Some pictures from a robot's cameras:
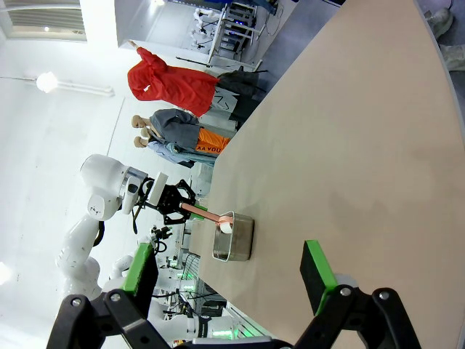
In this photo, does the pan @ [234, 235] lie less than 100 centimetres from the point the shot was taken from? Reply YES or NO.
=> YES
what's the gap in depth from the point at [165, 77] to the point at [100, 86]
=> approximately 191 centimetres
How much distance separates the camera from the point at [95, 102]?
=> approximately 435 centimetres
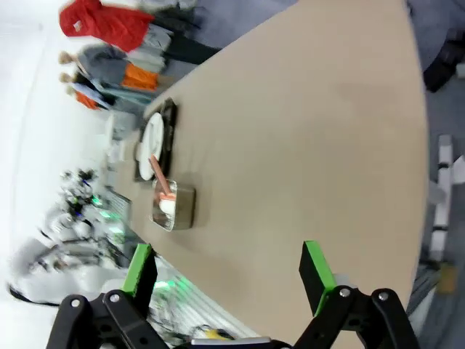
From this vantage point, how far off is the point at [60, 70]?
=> approximately 366 centimetres
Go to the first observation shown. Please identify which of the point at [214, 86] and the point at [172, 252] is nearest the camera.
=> the point at [214, 86]
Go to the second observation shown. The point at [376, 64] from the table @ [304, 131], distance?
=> approximately 14 centimetres
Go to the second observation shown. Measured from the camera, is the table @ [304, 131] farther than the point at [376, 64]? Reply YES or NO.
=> YES
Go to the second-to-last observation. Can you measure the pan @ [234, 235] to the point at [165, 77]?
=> approximately 215 centimetres
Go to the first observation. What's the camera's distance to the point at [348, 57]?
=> approximately 37 centimetres
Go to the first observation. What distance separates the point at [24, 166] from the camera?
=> approximately 365 centimetres
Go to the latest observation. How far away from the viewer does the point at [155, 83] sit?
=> approximately 335 centimetres
